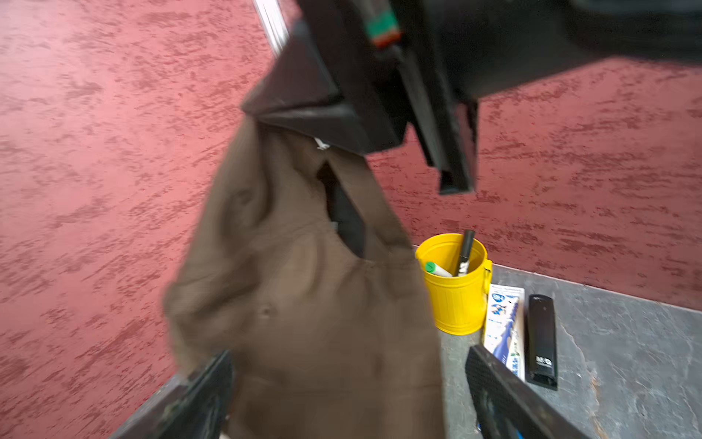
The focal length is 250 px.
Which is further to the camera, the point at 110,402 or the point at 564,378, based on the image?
the point at 110,402

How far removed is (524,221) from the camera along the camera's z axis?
1.461 ft

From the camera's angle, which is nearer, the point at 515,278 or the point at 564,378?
the point at 564,378

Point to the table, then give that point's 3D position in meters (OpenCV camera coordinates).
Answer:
[630,363], at (0.333, 0.161, 0.299)

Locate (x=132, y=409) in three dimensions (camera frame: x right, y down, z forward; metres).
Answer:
(-0.402, 0.327, 0.456)

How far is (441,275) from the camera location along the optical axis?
363 millimetres

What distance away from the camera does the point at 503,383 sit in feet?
0.241

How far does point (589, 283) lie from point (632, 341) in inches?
5.45

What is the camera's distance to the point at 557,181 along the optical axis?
0.383 metres

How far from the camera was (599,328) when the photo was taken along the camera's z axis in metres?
0.337

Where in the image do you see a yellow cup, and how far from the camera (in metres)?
(456, 302), 0.356 metres

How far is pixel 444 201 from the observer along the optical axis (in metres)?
0.530

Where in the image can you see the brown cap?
[305, 286]

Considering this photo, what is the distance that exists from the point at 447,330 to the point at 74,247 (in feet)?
1.913

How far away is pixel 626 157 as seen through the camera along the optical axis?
32.1 centimetres

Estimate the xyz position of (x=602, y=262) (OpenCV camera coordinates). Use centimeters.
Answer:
(40.6, 6.5, 40.4)

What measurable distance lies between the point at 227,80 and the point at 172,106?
4.72 inches

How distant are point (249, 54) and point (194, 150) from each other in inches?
9.07

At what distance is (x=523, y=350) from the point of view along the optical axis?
32.9cm

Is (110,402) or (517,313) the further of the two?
(110,402)
